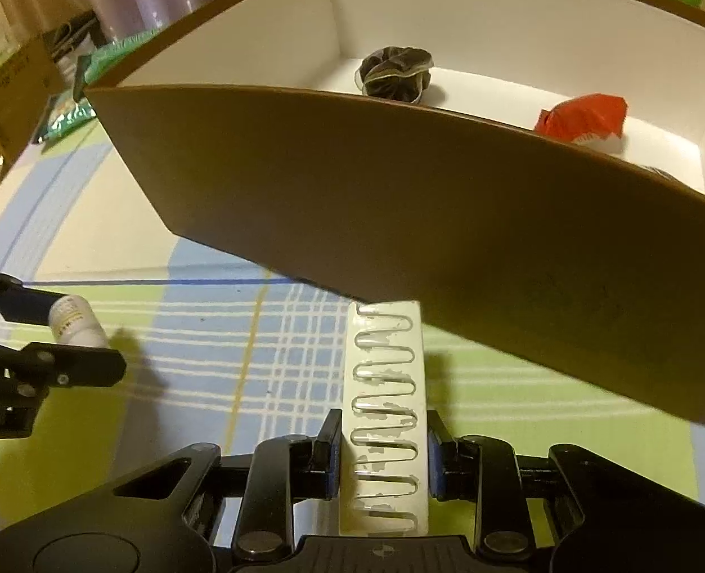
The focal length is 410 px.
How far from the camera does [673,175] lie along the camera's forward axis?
22.7 cm

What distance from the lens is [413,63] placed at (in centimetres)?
26.3

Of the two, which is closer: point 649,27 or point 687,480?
point 687,480

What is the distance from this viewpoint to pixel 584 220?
0.099m

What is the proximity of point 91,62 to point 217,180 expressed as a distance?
44.7 centimetres

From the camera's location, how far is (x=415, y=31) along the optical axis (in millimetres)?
306

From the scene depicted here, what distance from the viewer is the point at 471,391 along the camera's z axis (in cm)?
17.6

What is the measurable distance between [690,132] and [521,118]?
14.6 cm

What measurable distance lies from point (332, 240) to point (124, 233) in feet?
0.618

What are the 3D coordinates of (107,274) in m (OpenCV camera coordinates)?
(-0.168, -0.011, 0.253)

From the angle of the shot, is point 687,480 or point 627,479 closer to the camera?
point 627,479

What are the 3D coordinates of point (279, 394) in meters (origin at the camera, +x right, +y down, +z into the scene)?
(-0.034, 0.050, 0.190)

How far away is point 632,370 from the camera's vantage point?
0.462 feet

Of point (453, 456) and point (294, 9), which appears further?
point (294, 9)

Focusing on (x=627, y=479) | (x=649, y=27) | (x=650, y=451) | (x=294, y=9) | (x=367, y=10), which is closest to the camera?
(x=627, y=479)

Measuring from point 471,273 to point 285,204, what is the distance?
0.078 metres

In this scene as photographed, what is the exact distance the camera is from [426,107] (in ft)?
0.323

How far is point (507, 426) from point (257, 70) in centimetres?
28.1

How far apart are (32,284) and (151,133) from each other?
20.1 centimetres

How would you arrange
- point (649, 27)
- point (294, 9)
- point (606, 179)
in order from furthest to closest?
point (294, 9) → point (649, 27) → point (606, 179)

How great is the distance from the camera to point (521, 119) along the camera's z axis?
10.79 inches

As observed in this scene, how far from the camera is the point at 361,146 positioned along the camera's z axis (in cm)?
12.0

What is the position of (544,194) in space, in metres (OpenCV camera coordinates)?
(0.050, -0.025, 0.100)
